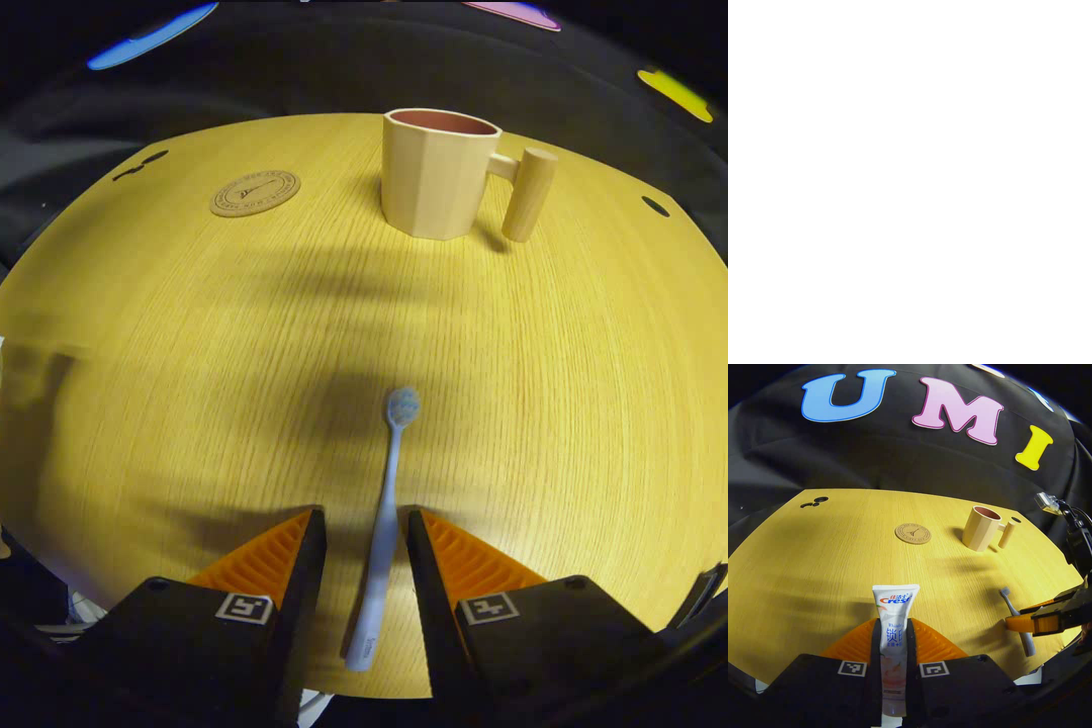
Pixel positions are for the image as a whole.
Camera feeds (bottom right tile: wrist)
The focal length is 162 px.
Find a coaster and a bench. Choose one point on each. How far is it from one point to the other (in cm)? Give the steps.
Coaster: at (912, 533), depth ≈ 41.1 cm
Bench: at (810, 566), depth ≈ 28.1 cm
Gap in the image plane ≈ 22.4 cm
Depth gap = 41.1 − 28.1 = 13.0 cm
Distance = √(gap in the image plane² + depth gap²) = √(22.4² + 13.0²) = 25.9 cm
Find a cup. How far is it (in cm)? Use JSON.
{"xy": [981, 528], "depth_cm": 33.9}
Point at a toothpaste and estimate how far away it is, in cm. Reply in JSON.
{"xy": [895, 626], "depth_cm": 11.7}
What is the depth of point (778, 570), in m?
0.256
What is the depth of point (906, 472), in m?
0.585
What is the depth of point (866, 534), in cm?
38.8
